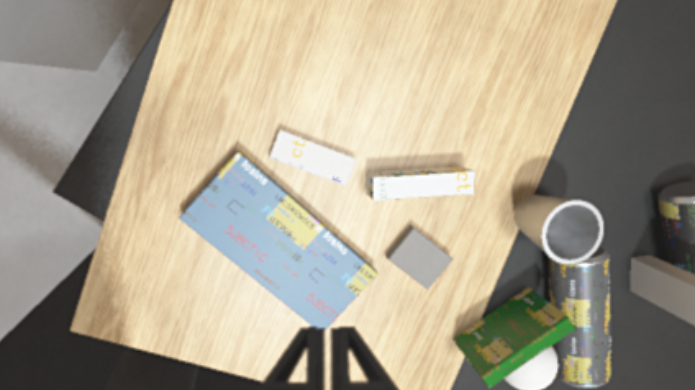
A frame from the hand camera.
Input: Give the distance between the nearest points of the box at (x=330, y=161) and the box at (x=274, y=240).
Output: About 0.5 inches
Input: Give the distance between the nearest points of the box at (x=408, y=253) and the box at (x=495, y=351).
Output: About 2.7 inches
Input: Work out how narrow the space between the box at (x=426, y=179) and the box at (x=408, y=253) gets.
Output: About 1.3 inches
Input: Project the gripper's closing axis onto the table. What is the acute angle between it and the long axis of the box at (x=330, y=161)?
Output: About 22 deg
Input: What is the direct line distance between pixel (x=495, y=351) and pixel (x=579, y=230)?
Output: About 5.3 inches
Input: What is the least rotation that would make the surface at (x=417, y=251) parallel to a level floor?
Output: About 0 deg
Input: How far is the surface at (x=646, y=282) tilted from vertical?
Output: About 0 deg
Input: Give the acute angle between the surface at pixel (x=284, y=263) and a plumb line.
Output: About 90 deg
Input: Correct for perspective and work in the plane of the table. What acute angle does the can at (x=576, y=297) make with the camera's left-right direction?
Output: About 84 deg
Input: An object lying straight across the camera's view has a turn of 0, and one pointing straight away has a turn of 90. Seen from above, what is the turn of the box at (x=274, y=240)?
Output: About 43 deg
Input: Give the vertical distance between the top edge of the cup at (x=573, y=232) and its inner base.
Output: About 2.6 inches
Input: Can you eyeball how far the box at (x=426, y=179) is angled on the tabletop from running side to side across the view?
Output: About 2 deg
